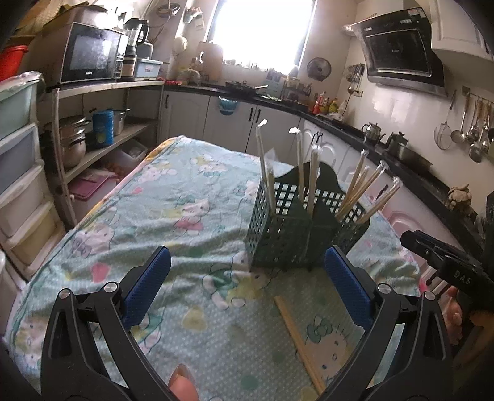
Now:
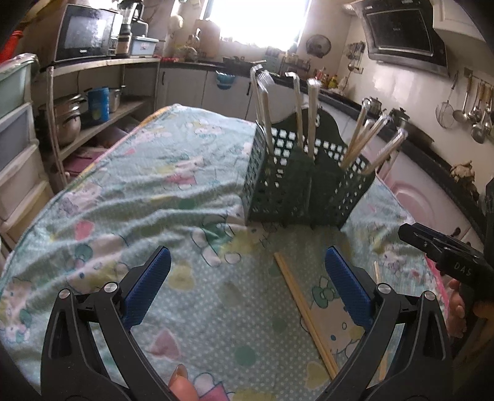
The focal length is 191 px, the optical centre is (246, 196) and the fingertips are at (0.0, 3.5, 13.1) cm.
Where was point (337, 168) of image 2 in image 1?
[333, 220]
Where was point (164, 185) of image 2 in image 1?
[173, 230]
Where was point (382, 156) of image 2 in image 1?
[377, 206]
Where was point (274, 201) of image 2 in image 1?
[276, 251]
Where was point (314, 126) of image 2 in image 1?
[315, 179]
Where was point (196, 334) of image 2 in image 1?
[209, 366]
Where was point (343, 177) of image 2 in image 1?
[340, 226]
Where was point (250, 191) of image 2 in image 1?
[254, 242]
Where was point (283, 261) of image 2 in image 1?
[282, 303]
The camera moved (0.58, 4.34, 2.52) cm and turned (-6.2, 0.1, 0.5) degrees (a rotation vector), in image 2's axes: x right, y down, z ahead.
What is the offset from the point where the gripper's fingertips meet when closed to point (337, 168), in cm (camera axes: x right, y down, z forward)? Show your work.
Match in image 1: (333, 220)
Lens distortion: too large to triangulate
Estimated depth ≈ 23.1 cm
Right of the camera ≈ 12.0 cm
Down from the camera ≈ -3.8 cm
From the fingertips = (right, down, depth) - fingertips = (12.0, -3.8, 23.1) - (0.0, 3.5, 13.1) = (12.0, -7.3, 10.0) cm
Is that point where the fingertips would close? no
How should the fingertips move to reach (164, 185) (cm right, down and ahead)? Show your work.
Match in image 1: (173, 230)
Lens distortion: too large to triangulate
Estimated depth ≈ 27.7 cm
Right of the camera ≈ -12.7 cm
Down from the camera ≈ -1.8 cm
From the fingertips = (right, down, depth) - fingertips = (-12.7, -1.8, 27.7) - (0.0, 3.5, 13.1) = (-12.7, -5.3, 14.6) cm
Is that point where the fingertips would close? no
